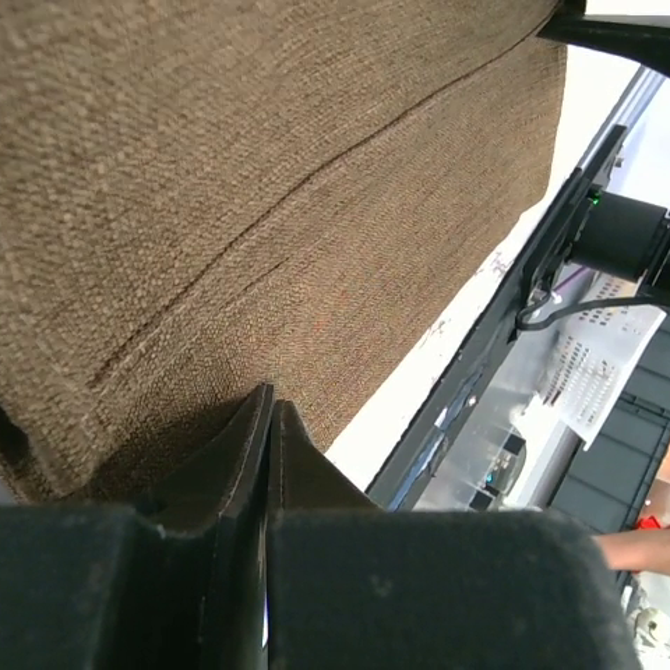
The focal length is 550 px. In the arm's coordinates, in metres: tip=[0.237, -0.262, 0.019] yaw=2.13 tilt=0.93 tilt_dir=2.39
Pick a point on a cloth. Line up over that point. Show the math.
Cloth: at (129, 212)
Where the gripper would land: (269, 409)
Offset right in the picture ≈ -0.031 m
Offset up in the picture ≈ 0.069 m
Picture right, in the arm's axes = (cos(yaw), sin(yaw)) = (cos(2.13), sin(2.13)) = (-0.531, 0.848)
Picture up, in the arm's axes = (-sin(yaw), cos(yaw)) = (-0.848, -0.531)
Move = offset right · picture right + offset up · picture up = -0.031 · (-0.531, 0.848) + 0.069 · (-0.848, -0.531) = (-0.042, -0.063) m
New position = tip + move = (0.237, -0.262) + (-0.042, -0.063) = (0.195, -0.325) m
Length of the move = √((-0.042)² + (-0.063)²) = 0.076 m
Already lined up (within 0.02 m)? 0.076 ≥ 0.02, so no
